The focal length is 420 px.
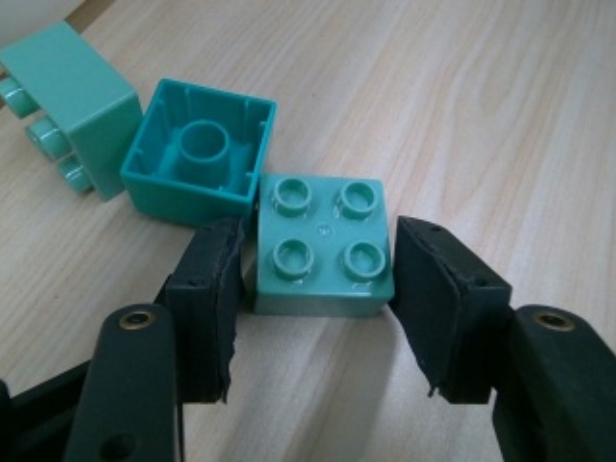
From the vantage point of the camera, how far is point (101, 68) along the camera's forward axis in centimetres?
9.6

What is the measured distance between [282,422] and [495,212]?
0.09m

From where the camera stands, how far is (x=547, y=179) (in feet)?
0.47

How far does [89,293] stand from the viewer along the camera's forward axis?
4.09 inches

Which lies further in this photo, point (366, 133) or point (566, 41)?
point (566, 41)

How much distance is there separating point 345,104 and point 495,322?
9.6 centimetres

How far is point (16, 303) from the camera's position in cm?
10.0

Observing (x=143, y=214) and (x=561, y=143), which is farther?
(x=561, y=143)

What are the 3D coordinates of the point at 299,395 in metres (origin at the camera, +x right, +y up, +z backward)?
(-0.002, -0.040, -0.102)

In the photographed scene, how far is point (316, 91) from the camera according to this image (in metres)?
0.14

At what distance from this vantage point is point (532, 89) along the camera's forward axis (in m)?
0.16

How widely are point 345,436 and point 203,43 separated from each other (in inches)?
5.27

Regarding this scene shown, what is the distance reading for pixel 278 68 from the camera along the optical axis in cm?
14.7

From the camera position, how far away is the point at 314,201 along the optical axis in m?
0.10

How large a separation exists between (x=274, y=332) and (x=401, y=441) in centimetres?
4.0

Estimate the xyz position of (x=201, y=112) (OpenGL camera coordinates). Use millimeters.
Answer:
(-27, 30, -105)

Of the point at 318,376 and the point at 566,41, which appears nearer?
the point at 318,376

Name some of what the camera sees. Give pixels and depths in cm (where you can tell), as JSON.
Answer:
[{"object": "desk", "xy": [501, 116], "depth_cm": 15.3}, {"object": "tipped light-green brick", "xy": [66, 95], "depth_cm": 9.2}, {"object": "studs-up teal brick", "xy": [322, 247], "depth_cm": 9.3}, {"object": "upside-down teal brick", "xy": [197, 153]}]
